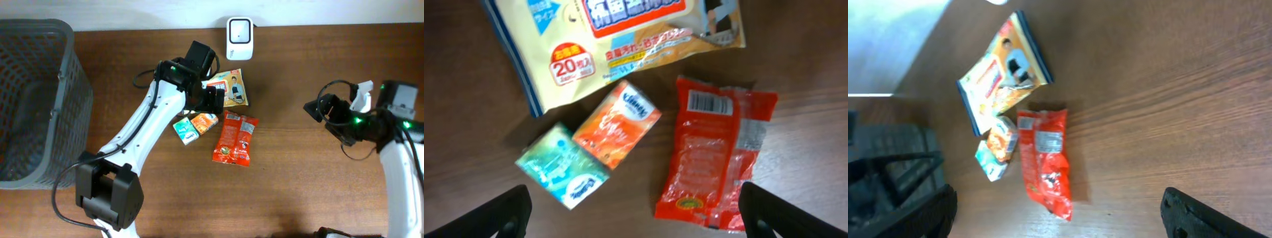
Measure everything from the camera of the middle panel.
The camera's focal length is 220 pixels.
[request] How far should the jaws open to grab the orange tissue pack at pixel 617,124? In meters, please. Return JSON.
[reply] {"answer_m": 0.052}
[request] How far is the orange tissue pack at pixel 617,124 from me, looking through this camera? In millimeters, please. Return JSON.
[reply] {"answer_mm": 205}
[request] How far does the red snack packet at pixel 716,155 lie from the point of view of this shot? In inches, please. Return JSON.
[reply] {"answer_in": 8.5}
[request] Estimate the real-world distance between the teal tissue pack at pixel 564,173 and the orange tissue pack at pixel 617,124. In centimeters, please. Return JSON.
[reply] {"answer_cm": 6.9}
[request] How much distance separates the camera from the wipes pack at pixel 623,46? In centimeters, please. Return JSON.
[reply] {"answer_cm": 19.2}
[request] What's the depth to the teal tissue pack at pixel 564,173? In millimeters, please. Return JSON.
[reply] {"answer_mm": 205}
